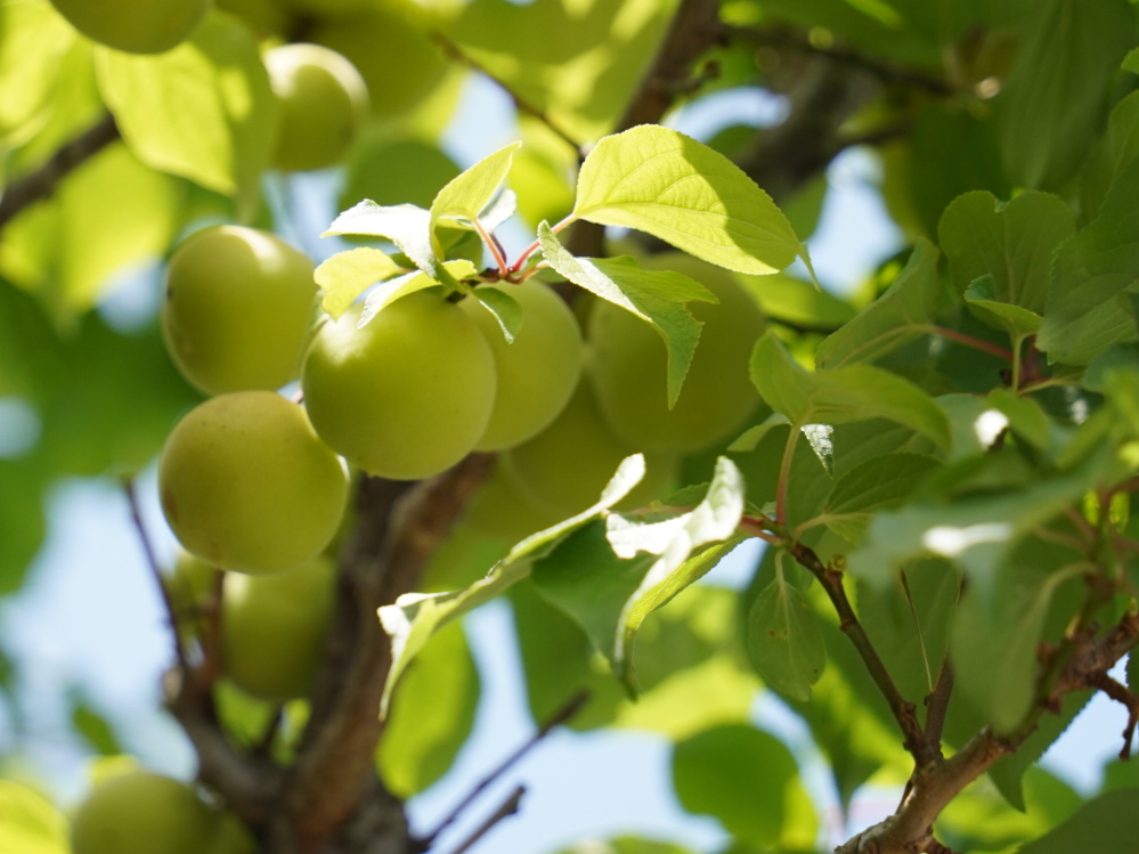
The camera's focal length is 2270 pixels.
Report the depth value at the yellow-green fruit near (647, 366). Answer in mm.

508 mm

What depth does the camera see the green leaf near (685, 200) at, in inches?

16.0 in

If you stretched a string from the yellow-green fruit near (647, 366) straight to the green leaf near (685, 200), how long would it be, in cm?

10.5 cm

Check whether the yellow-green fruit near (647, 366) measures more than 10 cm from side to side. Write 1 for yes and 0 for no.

0

